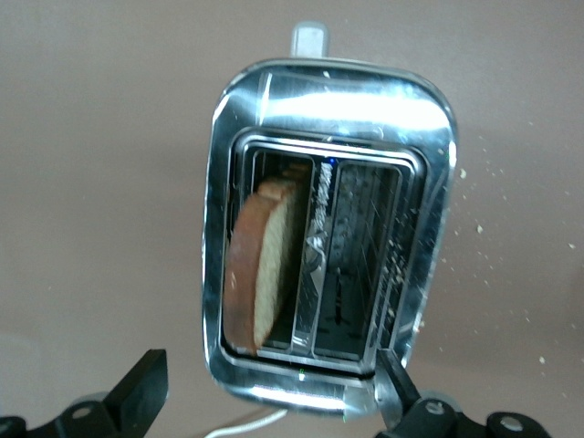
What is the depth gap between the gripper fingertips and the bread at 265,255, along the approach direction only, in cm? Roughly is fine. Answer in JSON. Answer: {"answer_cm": 4}
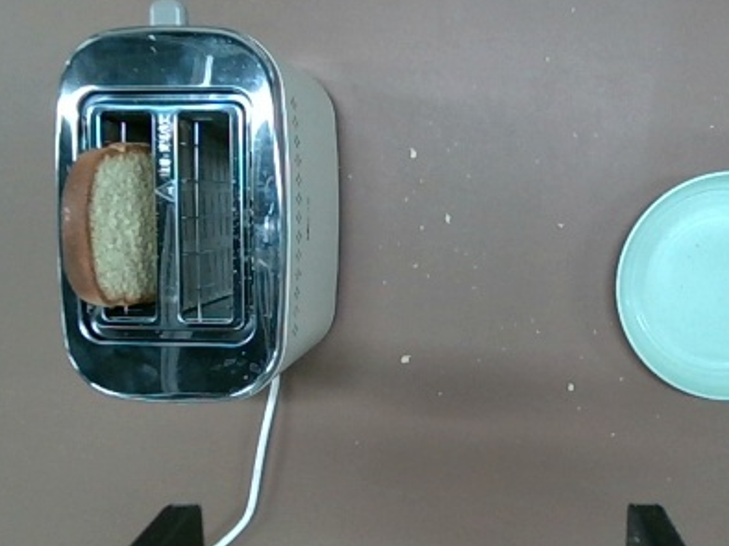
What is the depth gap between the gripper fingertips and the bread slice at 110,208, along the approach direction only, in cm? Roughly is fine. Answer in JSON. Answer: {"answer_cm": 29}
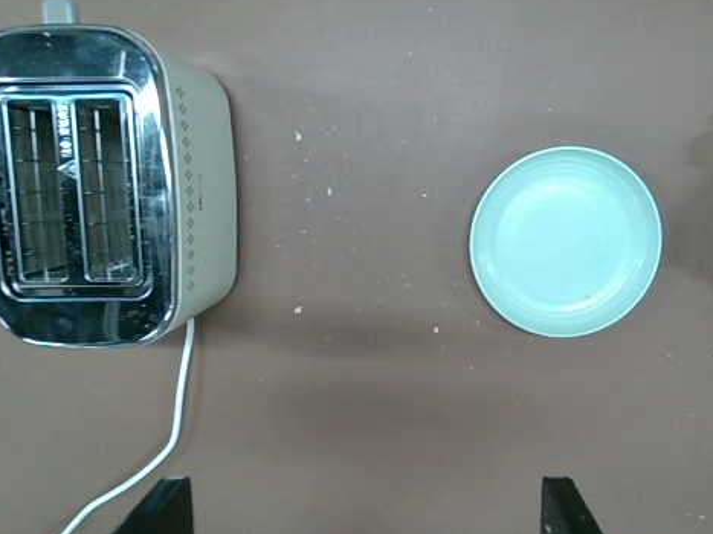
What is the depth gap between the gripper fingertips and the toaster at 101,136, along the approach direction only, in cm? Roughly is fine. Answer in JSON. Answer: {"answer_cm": 32}
